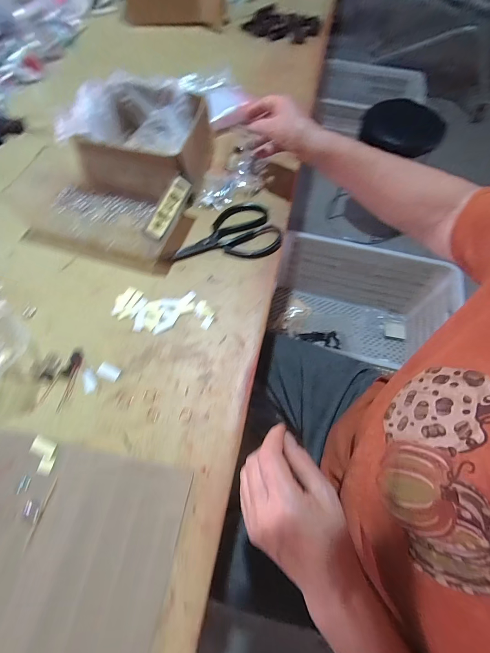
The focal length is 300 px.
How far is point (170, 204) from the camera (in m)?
0.408
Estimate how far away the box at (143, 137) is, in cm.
49.2
